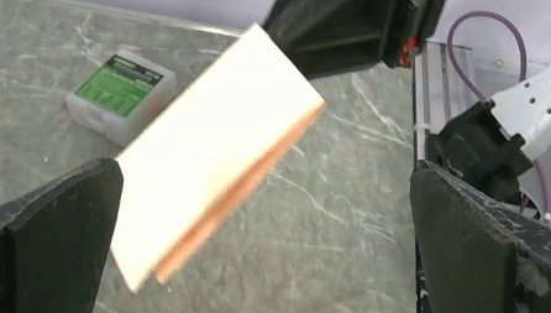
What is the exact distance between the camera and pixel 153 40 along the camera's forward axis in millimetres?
762

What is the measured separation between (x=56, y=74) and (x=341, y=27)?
0.556 metres

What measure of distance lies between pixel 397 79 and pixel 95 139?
1.373 ft

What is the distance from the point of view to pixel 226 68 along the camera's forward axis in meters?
0.243

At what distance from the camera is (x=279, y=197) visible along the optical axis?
24.72 inches

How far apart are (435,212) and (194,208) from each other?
11.9cm

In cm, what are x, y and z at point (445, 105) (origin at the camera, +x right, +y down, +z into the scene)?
(23.8, -7.1, 73.8)

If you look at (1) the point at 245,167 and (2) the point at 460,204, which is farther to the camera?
(1) the point at 245,167

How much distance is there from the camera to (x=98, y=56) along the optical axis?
73.4 centimetres

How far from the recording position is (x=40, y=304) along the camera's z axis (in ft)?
0.342

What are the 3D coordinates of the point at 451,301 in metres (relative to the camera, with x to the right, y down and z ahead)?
(0.037, 0.030, 0.113)

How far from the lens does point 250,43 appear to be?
242 millimetres

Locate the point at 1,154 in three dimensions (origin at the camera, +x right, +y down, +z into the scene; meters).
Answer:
(-0.318, -0.004, 0.625)

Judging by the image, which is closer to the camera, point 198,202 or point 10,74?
point 198,202

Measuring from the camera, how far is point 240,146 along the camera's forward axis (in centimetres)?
22.2

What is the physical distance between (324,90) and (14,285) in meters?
0.659

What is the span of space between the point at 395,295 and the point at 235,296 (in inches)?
6.59

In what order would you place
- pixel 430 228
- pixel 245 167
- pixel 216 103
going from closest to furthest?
pixel 430 228, pixel 245 167, pixel 216 103

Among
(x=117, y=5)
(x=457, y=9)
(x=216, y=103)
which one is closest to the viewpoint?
(x=216, y=103)

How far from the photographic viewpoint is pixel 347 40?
26.1 cm

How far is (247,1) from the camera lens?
800 millimetres

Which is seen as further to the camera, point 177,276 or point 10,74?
point 10,74

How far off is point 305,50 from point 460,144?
1.063 ft
